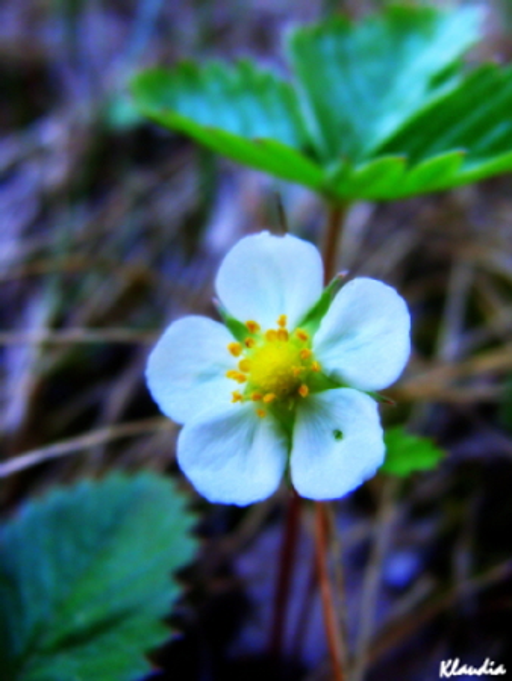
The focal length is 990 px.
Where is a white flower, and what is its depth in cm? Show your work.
Pixel: (280, 377)
Opposite edges: (214, 501), (353, 280)
Size in pixels = sqrt((353 - 214)^2 + (501 - 280)^2) = 261 px
Actual size ≈ 1.5 cm
Depth = focal length * actual size / size in pixels = 990 * 1.5 / 261 = 5.7 cm
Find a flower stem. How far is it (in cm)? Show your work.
Pixel: (285, 577)
Opposite edges: (274, 659), (294, 491)
Size in pixels = sqrt((294 - 274)^2 + (659 - 491)^2) = 169 px
Actual size ≈ 1.1 cm
Depth = focal length * actual size / size in pixels = 990 * 1.1 / 169 = 6.4 cm
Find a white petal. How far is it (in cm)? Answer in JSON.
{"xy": [332, 451], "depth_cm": 5.4}
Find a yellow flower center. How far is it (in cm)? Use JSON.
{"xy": [273, 365], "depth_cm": 5.8}
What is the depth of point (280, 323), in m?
0.06
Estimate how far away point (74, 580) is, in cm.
6.9
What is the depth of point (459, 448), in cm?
8.1
